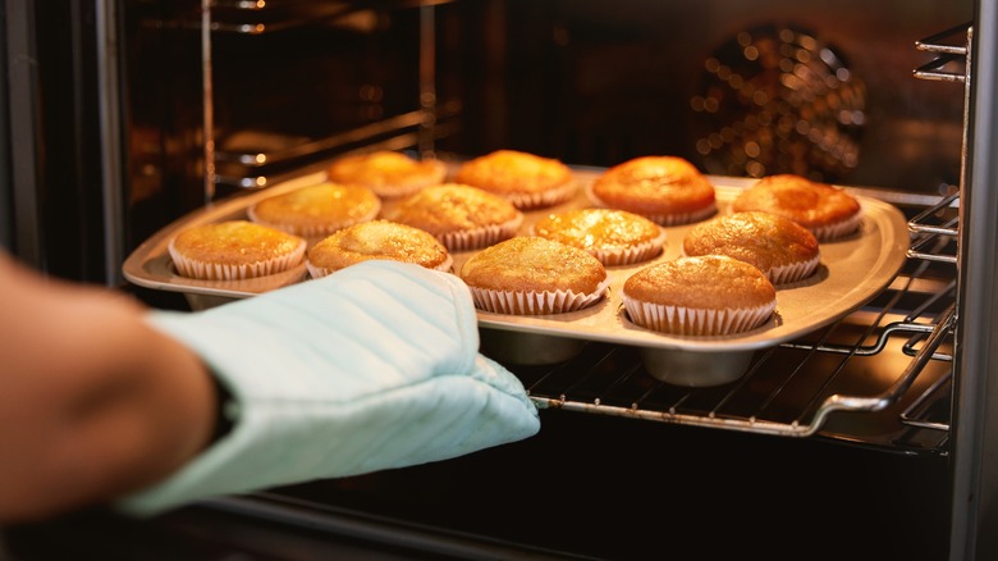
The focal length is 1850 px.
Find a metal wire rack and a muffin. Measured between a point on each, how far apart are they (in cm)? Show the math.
Metal wire rack: at (824, 364), depth ≈ 95.3 cm
Muffin: at (699, 296), depth ≈ 87.4 cm
Gap across the image ≈ 8.1 cm
Depth gap = 95.3 - 87.4 = 7.9 cm
Distance = √(gap across the image² + depth gap²) = √(8.1² + 7.9²) = 11.3 cm
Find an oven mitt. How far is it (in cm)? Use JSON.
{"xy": [343, 381], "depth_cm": 67.9}
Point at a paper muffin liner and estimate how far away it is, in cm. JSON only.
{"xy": [696, 318], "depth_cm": 87.3}
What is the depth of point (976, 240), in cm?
77.2
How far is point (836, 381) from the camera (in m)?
0.922
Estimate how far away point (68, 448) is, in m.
0.578
